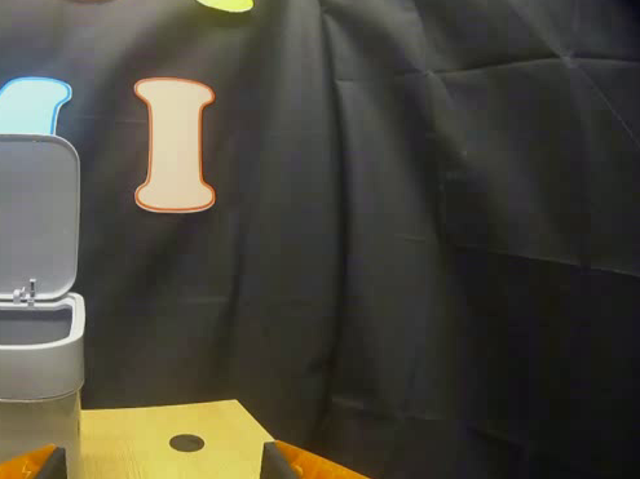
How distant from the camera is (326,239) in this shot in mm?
907

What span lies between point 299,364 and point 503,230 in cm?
54.2

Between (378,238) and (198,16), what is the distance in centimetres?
64.7

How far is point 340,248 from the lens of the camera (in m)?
0.921

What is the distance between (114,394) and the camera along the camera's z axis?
640 mm

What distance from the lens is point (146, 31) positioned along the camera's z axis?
2.184 feet

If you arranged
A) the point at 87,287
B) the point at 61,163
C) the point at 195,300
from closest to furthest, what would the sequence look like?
1. the point at 61,163
2. the point at 87,287
3. the point at 195,300

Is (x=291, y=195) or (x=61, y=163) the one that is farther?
(x=291, y=195)

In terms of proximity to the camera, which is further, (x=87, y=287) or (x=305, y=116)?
(x=305, y=116)

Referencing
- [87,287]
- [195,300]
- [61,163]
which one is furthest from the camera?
[195,300]

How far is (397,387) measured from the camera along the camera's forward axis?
816 mm

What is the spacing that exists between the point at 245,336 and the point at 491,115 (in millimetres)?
712

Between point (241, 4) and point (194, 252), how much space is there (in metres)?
0.653

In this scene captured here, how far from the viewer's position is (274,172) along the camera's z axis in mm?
831

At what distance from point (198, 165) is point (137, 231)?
0.185 meters

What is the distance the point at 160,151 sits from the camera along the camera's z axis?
0.692 m

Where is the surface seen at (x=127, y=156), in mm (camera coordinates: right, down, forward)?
(-326, -172, 651)

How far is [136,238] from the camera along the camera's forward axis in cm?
66.7

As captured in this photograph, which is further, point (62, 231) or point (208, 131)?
point (208, 131)

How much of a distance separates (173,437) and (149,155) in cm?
56.1

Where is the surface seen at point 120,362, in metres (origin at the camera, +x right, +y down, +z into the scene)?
(-0.350, 0.255, 0.648)

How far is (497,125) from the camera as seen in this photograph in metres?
0.726

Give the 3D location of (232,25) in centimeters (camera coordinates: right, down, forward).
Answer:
(-14.5, -53.9, 78.6)
